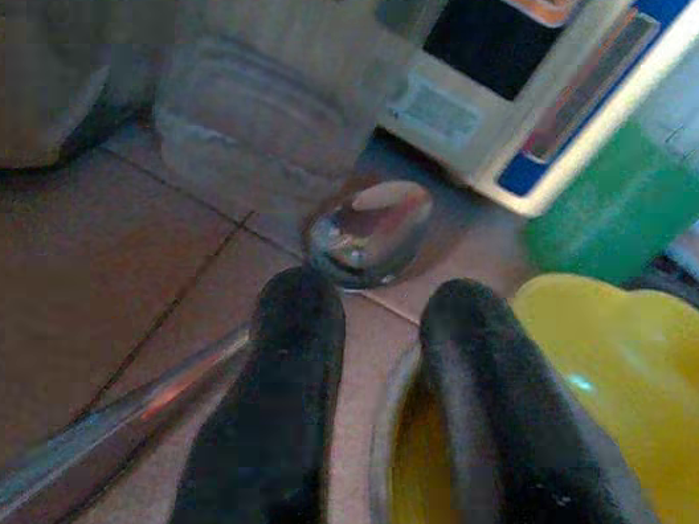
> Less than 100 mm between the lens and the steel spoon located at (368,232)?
no
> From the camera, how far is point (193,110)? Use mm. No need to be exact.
The picture puts point (193,110) at a depth of 206 mm.
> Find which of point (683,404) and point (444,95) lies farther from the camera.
Of point (683,404) and point (444,95), the more distant from the viewpoint is point (444,95).
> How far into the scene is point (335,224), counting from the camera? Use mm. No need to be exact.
As far as I can tell, point (335,224) is 230 mm from the camera.
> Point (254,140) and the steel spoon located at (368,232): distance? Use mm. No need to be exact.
The 3D distance between point (254,140) and the steel spoon located at (368,232) comes to 60 mm.
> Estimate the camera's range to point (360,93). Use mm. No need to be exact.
The range from the camera to point (360,93) is 234 mm.
